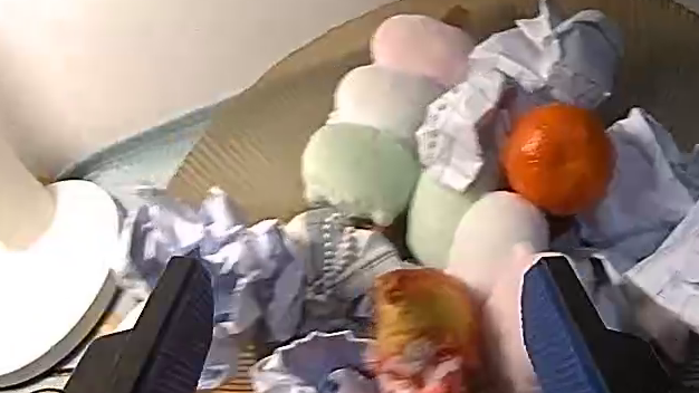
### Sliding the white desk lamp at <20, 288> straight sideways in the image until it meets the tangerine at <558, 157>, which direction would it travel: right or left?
right

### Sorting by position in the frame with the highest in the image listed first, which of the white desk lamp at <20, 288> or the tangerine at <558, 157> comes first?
the tangerine

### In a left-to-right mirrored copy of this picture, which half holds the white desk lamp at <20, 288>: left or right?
right

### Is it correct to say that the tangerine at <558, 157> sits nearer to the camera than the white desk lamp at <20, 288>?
yes

